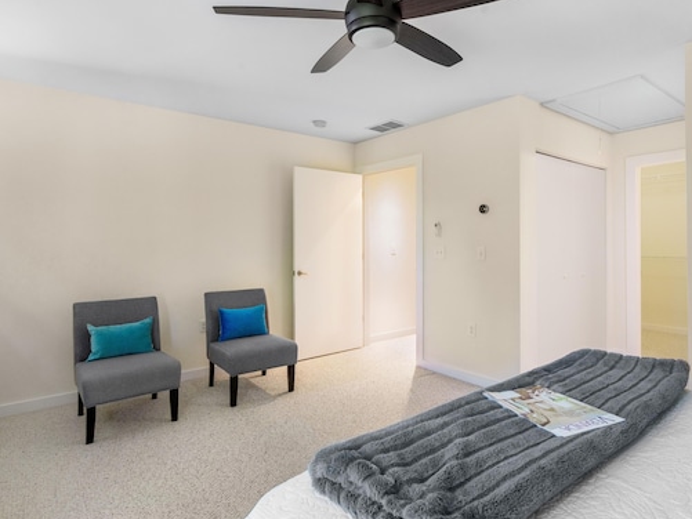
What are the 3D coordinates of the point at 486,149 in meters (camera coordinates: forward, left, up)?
(3.55, -1.23, 0.95)

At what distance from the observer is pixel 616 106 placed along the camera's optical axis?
351 centimetres

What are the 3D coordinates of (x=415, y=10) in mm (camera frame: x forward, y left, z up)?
(1729, -291, 1037)

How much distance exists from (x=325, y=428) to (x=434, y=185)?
2440 mm

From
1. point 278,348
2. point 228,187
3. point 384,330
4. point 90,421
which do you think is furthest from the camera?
point 384,330

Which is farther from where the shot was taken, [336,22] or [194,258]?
[194,258]

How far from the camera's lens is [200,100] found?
352 centimetres

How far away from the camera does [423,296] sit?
13.6ft

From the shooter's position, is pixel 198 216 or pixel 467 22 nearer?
pixel 467 22

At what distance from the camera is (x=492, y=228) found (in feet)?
11.5

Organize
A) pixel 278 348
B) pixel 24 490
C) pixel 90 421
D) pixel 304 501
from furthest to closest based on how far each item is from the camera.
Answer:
pixel 278 348 → pixel 90 421 → pixel 24 490 → pixel 304 501

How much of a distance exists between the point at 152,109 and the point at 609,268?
15.6ft

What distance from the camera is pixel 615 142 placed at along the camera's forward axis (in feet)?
14.1

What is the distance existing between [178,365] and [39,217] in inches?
62.6

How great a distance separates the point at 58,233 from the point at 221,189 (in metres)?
1.37

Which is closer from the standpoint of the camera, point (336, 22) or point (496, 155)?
point (336, 22)

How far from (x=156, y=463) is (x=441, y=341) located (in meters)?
2.57

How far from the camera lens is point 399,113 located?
12.6 ft

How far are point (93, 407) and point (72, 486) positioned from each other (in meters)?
0.55

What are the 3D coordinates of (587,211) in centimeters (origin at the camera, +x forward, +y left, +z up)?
(408, -245, 48)

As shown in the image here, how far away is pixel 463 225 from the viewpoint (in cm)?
376

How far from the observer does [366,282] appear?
5047 mm

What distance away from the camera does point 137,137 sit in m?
3.64
